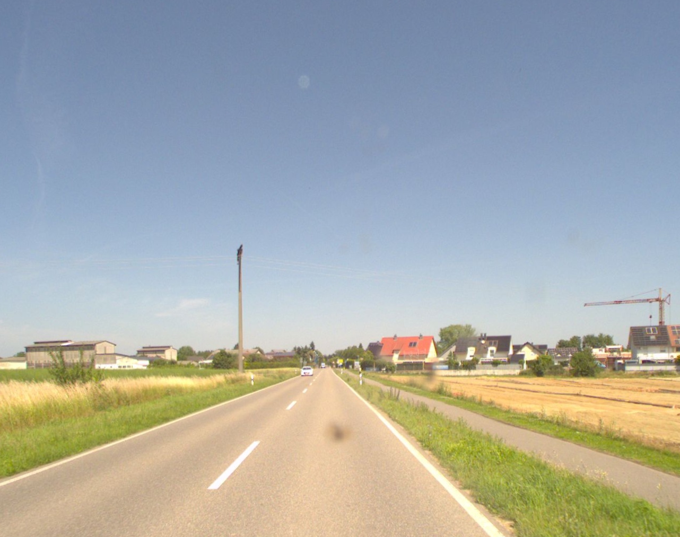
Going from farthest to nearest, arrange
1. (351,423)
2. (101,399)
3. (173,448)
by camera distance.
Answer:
(101,399) → (351,423) → (173,448)

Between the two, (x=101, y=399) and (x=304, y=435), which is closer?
(x=304, y=435)

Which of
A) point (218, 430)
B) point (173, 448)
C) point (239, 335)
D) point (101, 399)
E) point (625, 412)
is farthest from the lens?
point (239, 335)

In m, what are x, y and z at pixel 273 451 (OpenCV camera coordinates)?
(-1.20, 3.22, 8.79)

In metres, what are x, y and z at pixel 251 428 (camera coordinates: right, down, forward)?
(-2.21, 3.86, 12.19)

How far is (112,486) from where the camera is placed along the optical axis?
625 centimetres

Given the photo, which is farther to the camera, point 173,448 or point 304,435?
point 304,435

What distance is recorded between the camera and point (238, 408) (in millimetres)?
18476

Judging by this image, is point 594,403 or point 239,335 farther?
point 239,335

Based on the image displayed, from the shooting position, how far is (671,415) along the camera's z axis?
20837 millimetres

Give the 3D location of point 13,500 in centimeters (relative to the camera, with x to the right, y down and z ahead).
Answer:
(-396, 273, 574)

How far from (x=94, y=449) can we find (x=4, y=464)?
195cm

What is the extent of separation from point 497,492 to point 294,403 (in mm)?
15282

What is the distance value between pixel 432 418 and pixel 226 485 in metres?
9.67

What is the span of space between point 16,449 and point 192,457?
319 cm

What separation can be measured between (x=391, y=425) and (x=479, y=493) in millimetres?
7203

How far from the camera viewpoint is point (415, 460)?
803 cm

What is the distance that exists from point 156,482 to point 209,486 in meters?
0.90

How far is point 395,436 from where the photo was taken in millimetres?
10737

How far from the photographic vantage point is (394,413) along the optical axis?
14.9 meters

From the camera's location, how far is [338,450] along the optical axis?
889 centimetres

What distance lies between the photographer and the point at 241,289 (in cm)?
4543

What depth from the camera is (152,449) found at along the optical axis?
30.4 ft
